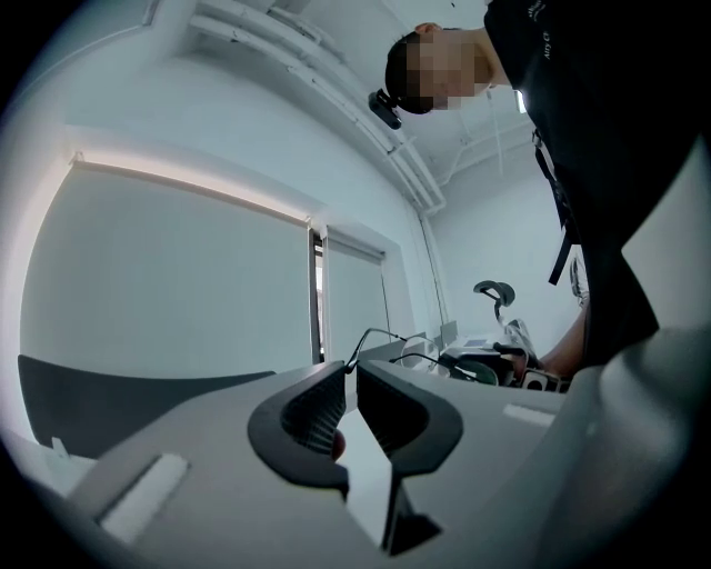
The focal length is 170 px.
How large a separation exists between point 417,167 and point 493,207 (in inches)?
57.20

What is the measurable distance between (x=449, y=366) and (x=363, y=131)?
1.99 metres

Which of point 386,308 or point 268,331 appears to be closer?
point 268,331

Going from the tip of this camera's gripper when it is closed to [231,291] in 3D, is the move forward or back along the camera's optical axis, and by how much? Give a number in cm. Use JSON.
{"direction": "forward", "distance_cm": 47.3}

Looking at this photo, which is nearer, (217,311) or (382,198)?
(217,311)

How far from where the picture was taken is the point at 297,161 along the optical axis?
0.82m

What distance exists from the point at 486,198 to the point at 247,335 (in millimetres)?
3499

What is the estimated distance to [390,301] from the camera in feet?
5.20

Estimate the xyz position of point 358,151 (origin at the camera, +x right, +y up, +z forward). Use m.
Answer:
(0.049, 1.448, 1.552)

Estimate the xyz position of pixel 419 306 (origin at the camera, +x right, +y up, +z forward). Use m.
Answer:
(0.658, -0.227, 1.605)

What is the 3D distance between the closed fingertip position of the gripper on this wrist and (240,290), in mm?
690

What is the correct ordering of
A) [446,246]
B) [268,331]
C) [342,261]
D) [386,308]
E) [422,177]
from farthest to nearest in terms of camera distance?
[446,246] > [422,177] > [386,308] > [342,261] > [268,331]

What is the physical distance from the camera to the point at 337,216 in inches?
40.23

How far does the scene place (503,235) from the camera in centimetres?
201.8

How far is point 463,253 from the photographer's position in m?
2.38

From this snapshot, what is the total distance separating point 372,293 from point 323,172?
39.21 inches

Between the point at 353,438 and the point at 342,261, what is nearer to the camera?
the point at 353,438

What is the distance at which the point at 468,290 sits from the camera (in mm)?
2300

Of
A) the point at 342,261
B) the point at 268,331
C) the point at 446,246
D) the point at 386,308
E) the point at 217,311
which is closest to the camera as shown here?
the point at 217,311

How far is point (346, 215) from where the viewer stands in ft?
3.37

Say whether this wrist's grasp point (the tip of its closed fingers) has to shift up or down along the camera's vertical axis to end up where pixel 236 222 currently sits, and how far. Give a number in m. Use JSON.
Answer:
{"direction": "up", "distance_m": 0.331}

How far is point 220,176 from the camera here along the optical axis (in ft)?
1.83

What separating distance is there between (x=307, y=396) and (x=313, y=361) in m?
0.88

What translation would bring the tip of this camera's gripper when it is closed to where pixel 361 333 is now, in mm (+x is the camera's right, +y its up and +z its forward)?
(49, -318, 1089)

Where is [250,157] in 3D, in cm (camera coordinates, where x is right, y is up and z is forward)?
(-48.0, 58.9, 59.3)

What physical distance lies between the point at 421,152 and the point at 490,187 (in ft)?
4.32

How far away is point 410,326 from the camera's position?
145.1 cm
